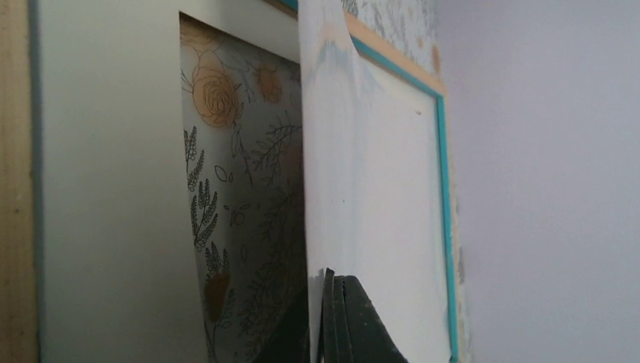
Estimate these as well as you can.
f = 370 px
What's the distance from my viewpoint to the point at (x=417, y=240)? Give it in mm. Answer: The point at (x=417, y=240) sits about 354 mm away.
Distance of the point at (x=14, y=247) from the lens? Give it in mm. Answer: Maybe 84 mm.
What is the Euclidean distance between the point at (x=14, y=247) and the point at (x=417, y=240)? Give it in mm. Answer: It's about 320 mm.
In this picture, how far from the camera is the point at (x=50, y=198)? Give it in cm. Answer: Close to 9.8 cm.
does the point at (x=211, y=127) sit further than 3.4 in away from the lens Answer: Yes
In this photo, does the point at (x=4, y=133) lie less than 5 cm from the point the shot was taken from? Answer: No
